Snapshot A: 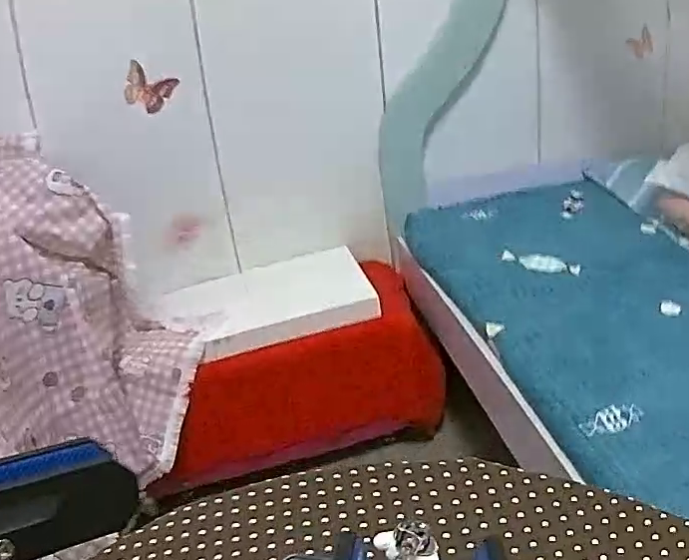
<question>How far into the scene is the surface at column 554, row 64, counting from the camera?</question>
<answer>About 1.45 metres</answer>
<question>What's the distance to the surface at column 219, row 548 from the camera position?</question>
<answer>About 0.36 metres</answer>
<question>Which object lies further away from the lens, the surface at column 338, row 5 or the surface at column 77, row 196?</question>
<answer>The surface at column 338, row 5</answer>
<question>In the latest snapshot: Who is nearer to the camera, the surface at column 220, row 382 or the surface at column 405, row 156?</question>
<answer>The surface at column 220, row 382</answer>
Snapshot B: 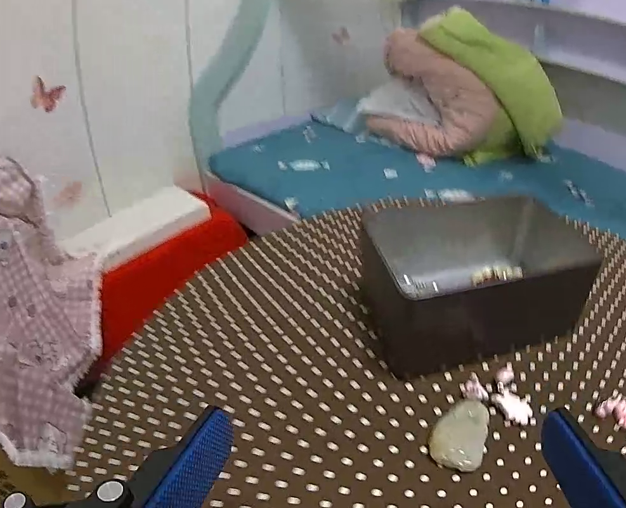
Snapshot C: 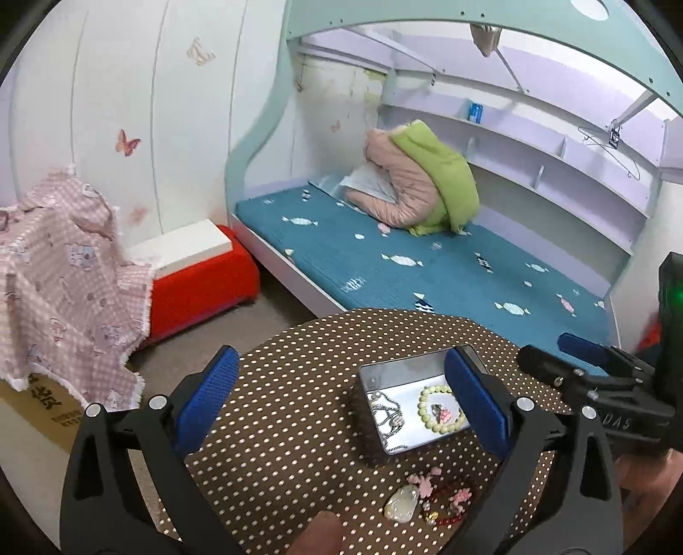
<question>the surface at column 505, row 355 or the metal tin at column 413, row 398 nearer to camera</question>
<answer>The metal tin at column 413, row 398</answer>
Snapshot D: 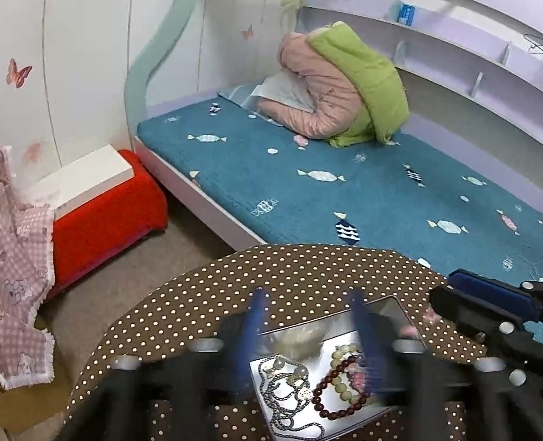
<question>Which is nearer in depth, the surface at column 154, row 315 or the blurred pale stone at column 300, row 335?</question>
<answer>The blurred pale stone at column 300, row 335</answer>
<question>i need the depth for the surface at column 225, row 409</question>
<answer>About 0.20 metres</answer>
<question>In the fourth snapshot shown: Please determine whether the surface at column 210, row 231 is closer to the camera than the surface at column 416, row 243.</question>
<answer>No</answer>
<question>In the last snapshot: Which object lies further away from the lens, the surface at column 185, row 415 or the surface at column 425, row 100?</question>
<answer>The surface at column 425, row 100</answer>
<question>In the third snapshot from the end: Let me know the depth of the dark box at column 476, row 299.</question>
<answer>About 0.19 metres</answer>
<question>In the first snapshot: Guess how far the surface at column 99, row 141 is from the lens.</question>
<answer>About 1.32 metres</answer>
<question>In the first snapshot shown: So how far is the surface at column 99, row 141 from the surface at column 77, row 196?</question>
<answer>About 0.29 metres</answer>
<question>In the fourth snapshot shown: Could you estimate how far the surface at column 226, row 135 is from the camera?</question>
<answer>About 1.16 metres</answer>
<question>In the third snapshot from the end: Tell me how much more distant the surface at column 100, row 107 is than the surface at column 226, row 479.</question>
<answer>About 0.93 metres</answer>
